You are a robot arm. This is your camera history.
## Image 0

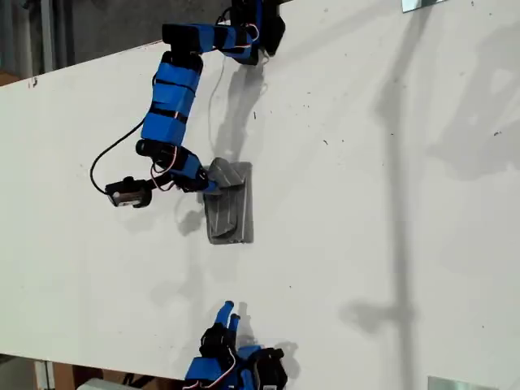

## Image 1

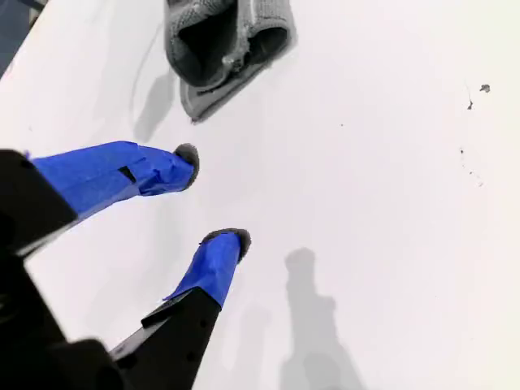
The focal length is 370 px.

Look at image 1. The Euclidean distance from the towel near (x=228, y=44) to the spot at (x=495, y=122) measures 18.0 centimetres.
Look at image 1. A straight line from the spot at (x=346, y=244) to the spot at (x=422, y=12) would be 12.2 centimetres long.
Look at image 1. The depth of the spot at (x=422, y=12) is 18.3 centimetres.
